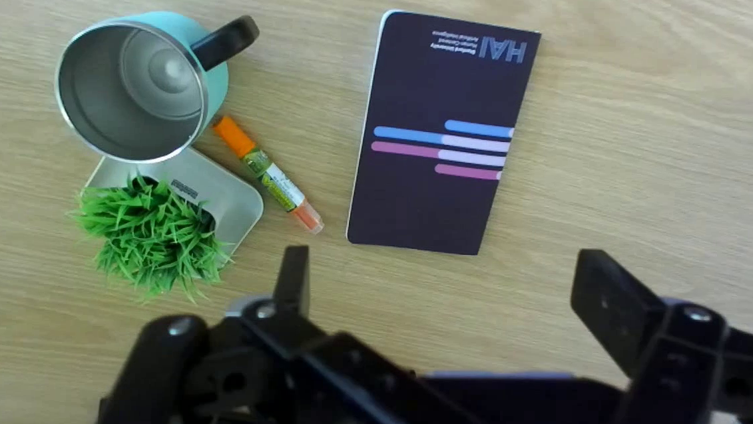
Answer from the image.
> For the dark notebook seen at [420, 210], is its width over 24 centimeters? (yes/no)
no
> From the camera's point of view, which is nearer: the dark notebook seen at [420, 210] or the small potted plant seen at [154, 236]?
the small potted plant
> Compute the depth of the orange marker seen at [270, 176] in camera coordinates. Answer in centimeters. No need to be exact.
42 centimeters
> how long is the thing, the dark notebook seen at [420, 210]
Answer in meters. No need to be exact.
0.20 meters
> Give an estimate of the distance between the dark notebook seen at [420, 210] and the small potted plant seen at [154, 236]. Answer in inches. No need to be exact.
9 inches
